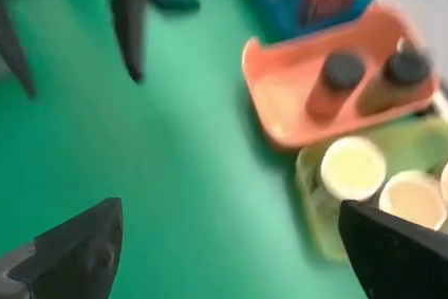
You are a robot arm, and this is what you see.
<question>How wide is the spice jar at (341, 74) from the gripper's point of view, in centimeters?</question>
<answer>That'd be about 4.1 centimeters.</answer>
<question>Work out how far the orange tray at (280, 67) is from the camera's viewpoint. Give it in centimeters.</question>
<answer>About 47.9 centimeters from the camera.</answer>
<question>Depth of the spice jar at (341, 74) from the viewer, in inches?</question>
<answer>Maybe 14.6 inches.</answer>
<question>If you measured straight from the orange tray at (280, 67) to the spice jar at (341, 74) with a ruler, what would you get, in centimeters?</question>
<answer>12.2 centimeters or so.</answer>
